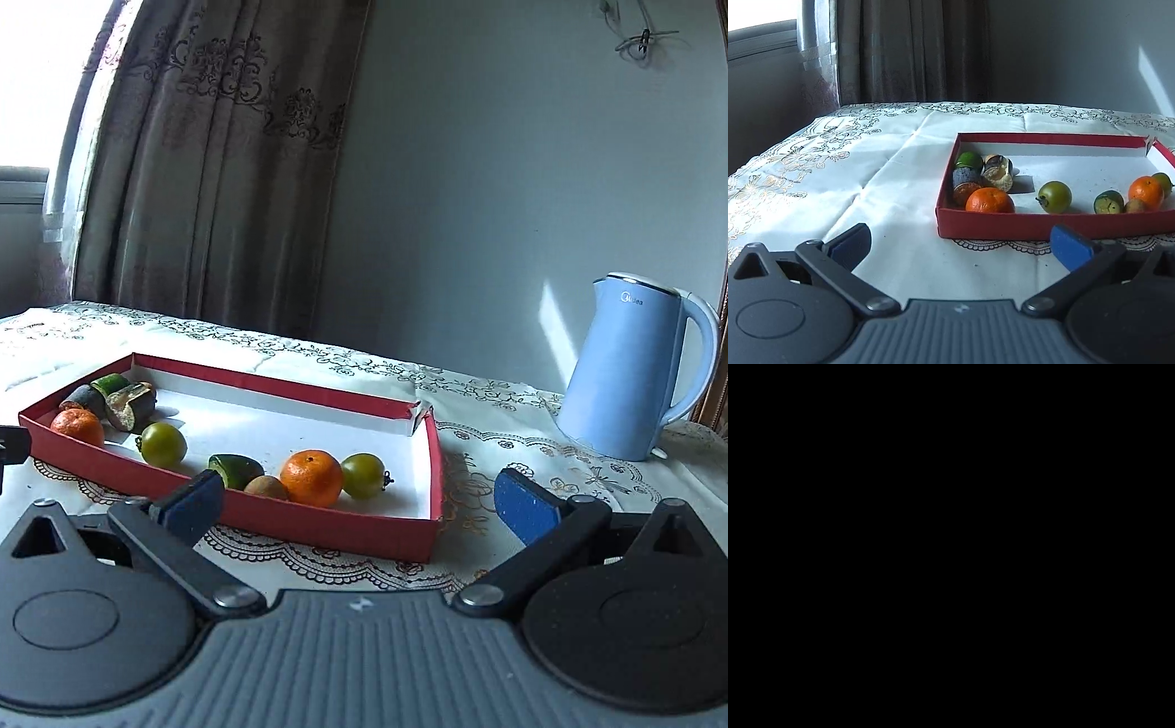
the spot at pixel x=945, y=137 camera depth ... 461 millimetres.
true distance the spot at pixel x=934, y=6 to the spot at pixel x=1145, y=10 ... 865 millimetres.
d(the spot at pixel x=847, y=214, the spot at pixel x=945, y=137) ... 234 millimetres.
